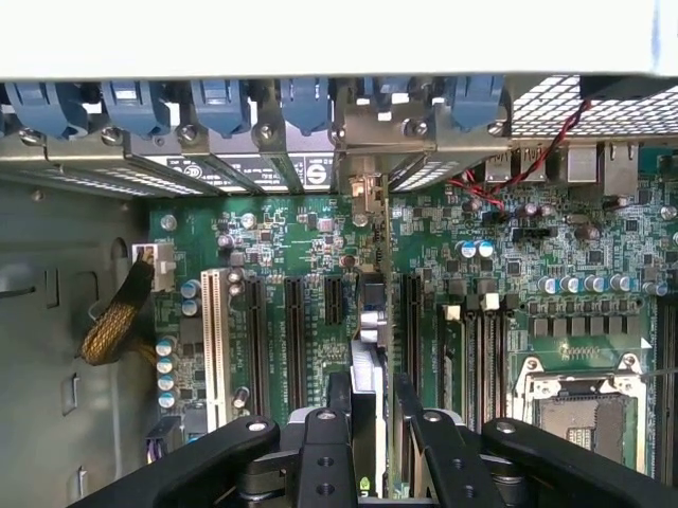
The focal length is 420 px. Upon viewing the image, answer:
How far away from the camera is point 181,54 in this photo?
6.7 cm

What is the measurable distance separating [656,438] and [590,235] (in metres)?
0.125

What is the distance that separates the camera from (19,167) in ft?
0.371

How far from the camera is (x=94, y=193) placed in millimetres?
166

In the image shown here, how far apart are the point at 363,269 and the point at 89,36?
170mm

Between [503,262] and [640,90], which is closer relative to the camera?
[640,90]

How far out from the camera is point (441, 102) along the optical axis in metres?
0.106

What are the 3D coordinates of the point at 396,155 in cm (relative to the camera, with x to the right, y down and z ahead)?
(1.7, -3.0, 11.9)

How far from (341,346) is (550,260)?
122 millimetres

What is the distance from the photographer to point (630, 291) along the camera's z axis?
227 mm

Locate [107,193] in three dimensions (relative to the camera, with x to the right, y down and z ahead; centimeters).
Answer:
(-9.6, -2.7, 17.3)

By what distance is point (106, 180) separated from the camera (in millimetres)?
142

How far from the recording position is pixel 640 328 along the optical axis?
22.9 cm

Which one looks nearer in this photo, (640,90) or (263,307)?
(640,90)

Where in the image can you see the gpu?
(367, 355)

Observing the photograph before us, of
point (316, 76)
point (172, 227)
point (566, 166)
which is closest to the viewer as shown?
point (316, 76)

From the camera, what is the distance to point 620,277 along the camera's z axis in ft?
0.723

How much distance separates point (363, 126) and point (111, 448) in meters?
0.182
